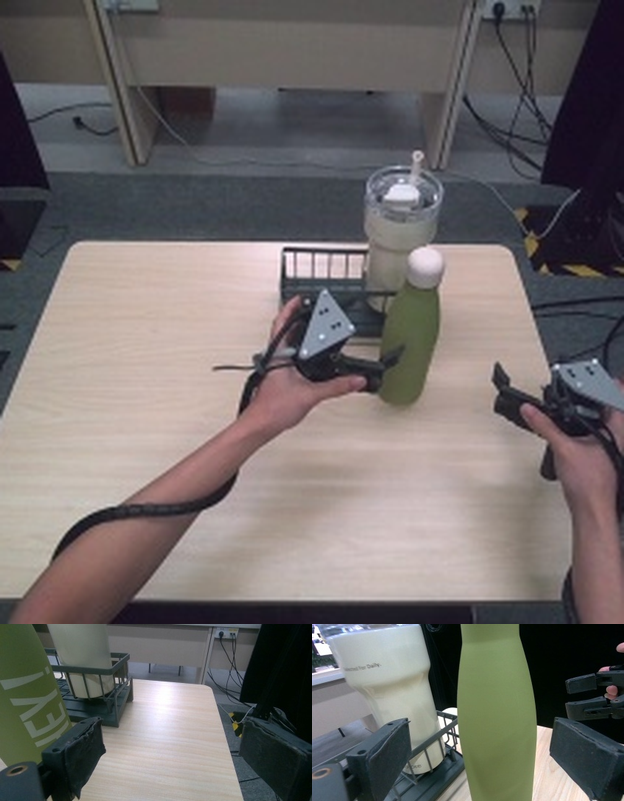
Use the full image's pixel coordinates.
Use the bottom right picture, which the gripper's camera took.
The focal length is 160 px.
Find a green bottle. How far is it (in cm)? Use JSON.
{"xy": [496, 720], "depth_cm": 11.1}
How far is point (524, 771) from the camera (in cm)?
13.3
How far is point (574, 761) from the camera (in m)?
0.076
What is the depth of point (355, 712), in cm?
133.4
